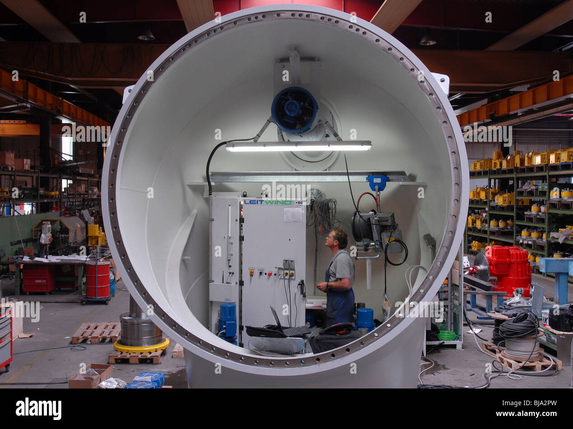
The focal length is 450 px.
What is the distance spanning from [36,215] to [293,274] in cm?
878

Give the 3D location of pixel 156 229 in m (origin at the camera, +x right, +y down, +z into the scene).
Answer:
(-0.90, 0.11, 3.10)

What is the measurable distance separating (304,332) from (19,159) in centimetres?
1008

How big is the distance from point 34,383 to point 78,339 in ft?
4.58

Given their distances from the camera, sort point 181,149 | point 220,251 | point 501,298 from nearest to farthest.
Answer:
point 181,149, point 220,251, point 501,298

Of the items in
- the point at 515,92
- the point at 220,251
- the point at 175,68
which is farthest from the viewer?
the point at 515,92

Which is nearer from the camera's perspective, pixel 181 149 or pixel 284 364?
pixel 284 364

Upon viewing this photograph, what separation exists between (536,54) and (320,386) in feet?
27.2

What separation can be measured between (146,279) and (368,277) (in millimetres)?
2820

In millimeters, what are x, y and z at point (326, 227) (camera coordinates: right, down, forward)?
(447, 141, 5024)

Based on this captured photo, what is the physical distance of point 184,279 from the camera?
384 centimetres

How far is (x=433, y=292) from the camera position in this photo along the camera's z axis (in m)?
2.16

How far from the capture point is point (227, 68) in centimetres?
322

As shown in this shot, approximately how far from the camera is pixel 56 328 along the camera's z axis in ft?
22.0

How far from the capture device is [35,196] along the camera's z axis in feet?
38.4

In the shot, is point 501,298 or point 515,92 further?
point 515,92

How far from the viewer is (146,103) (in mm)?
2574

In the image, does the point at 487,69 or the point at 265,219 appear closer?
the point at 265,219

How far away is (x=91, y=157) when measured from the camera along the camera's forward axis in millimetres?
20527

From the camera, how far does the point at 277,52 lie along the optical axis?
3.16 m

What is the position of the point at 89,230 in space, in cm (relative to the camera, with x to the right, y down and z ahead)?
(-472, 38, 1080)

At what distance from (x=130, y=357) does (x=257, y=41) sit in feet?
13.4

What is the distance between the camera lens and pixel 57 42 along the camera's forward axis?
8318mm
